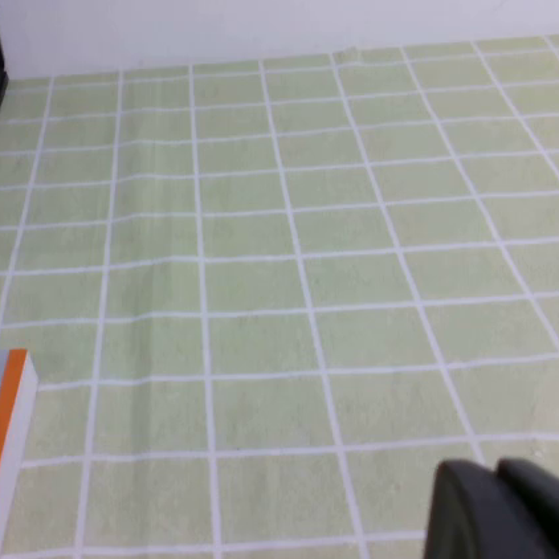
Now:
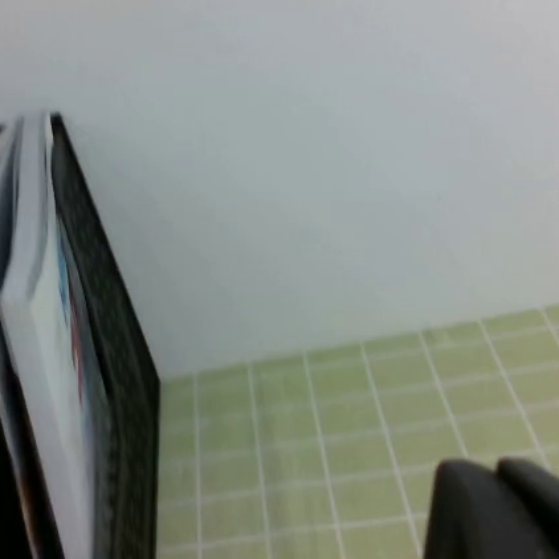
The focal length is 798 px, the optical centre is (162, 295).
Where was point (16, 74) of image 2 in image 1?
out of view
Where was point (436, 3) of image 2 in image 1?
out of view
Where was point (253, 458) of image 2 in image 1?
[108, 154]
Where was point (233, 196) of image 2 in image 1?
out of view
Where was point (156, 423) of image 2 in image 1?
out of view
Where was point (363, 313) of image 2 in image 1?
[267, 16]
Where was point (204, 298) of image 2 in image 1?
out of view
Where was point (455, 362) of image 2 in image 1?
[366, 81]
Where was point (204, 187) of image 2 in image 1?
out of view
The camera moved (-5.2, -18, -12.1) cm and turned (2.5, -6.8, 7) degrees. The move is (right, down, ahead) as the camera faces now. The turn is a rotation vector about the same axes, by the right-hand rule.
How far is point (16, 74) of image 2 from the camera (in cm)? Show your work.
Match in image 1: out of view, so can't triangulate
Depth ≈ 52.3 cm
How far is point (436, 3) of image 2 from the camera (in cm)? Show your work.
Match in image 1: out of view, so can't triangulate
Depth ≈ 48.2 cm
